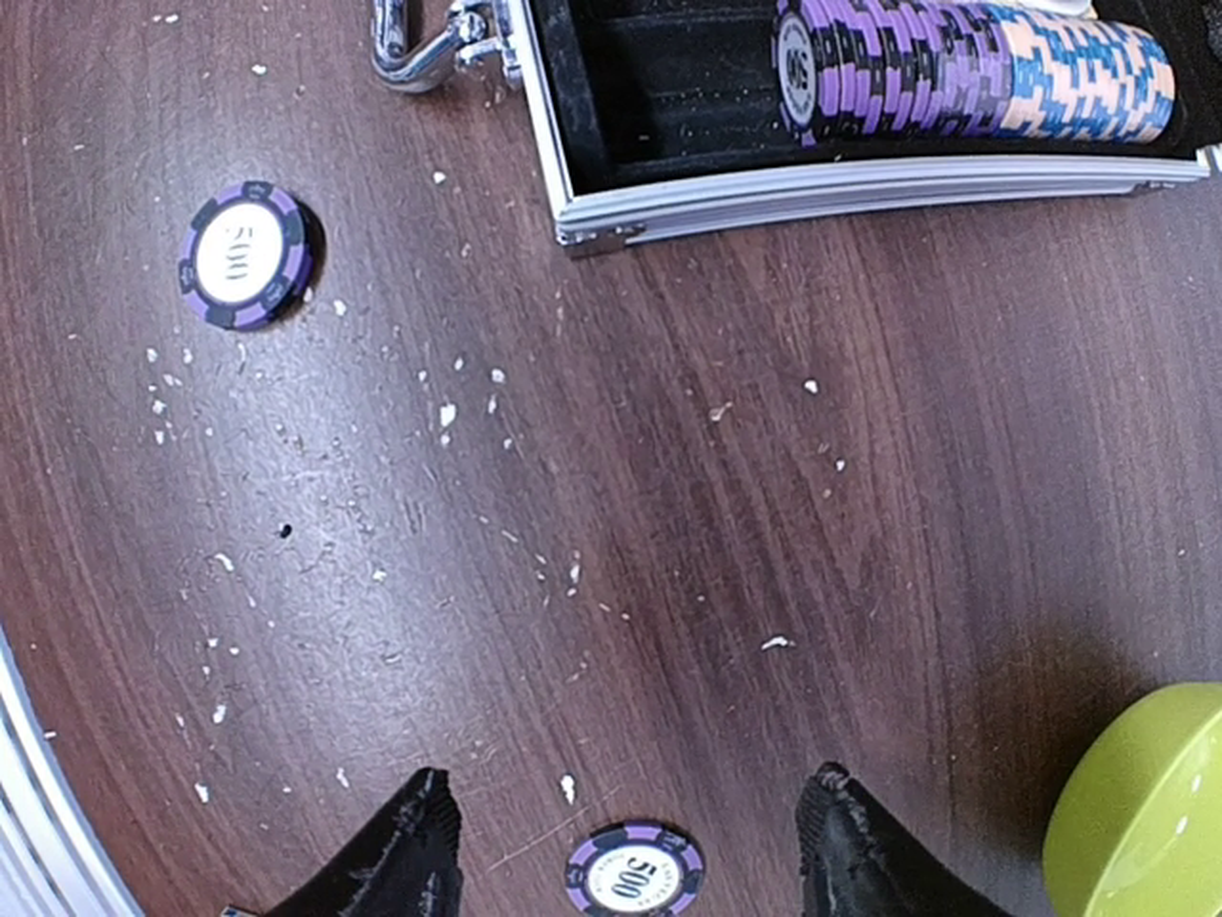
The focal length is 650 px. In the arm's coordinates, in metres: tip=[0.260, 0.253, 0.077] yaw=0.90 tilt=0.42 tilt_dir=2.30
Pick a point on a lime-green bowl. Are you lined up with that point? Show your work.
Lime-green bowl: at (1131, 816)
Spot straight below the gripper: (610, 668)
Offset right in the image ≈ 0.138 m
Offset up in the image ≈ -0.047 m
Image right, in the arm's axes = (cos(yaw), sin(yaw)) = (cos(0.90), sin(0.90)) = (0.622, 0.783)
Image up, in the arm's axes = (-sin(yaw), cos(yaw)) = (-0.783, 0.622)
Move = offset right * image right + offset up * image up = 0.138 * (0.622, 0.783) + (-0.047) * (-0.783, 0.622) = (0.123, 0.079) m
Target = tip + move = (0.260, 0.253) + (0.123, 0.079) = (0.383, 0.332) m
Distance to move = sqrt(0.123^2 + 0.079^2) = 0.146 m
Lined up (within 0.02 m)? 0.146 >= 0.02, so no
